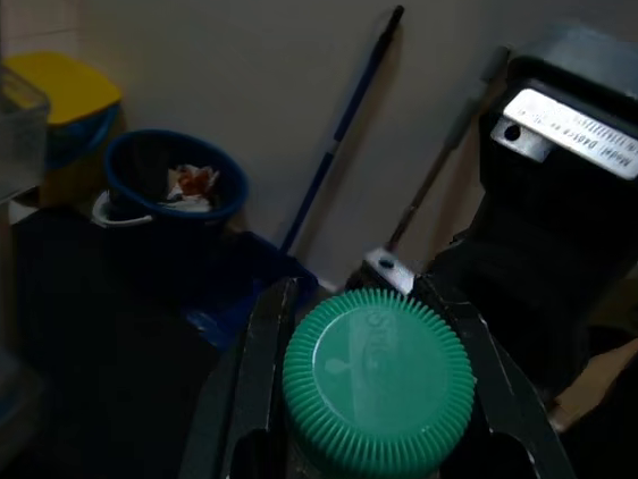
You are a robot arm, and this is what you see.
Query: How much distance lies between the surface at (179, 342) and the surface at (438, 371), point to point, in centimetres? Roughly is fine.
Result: ~92cm.
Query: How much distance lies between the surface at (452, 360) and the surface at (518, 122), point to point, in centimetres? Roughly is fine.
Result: ~8cm.
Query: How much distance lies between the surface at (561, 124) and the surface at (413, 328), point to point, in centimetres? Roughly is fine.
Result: ~8cm.
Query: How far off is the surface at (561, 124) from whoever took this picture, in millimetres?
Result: ~116mm.
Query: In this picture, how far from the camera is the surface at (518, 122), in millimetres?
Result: ~121mm.
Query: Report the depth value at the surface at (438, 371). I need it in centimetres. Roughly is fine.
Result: ~7cm.
